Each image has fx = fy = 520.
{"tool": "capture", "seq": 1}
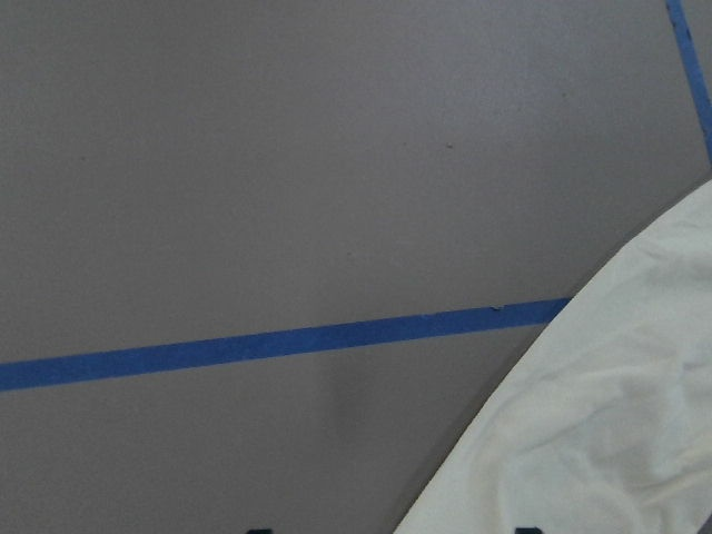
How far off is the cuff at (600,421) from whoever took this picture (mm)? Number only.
217
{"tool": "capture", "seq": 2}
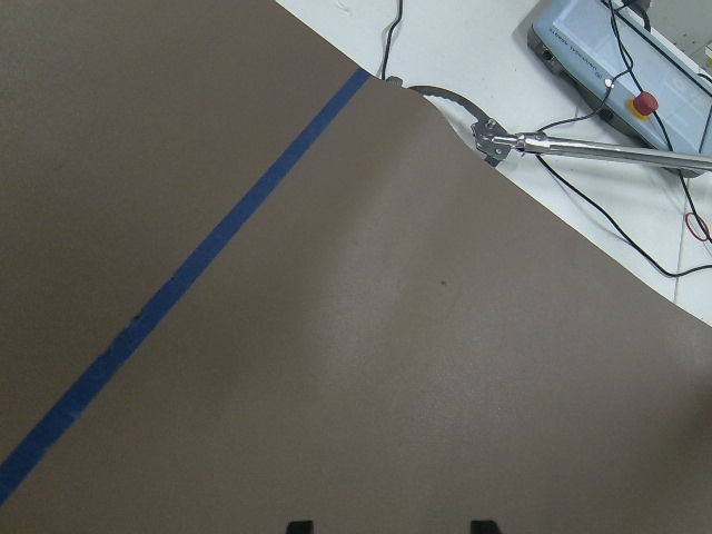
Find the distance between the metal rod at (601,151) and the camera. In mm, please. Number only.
582
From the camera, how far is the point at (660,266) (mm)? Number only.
599
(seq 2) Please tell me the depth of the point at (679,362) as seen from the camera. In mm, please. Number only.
374
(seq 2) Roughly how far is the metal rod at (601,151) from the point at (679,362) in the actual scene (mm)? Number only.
293
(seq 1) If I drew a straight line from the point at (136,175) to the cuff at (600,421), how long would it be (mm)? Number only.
217
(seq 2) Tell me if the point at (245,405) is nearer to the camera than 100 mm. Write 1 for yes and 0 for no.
0
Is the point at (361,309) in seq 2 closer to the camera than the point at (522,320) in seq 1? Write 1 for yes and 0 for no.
0
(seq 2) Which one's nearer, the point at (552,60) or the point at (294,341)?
point at (294,341)
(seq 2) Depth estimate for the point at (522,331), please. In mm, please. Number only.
327
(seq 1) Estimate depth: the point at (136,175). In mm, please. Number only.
211
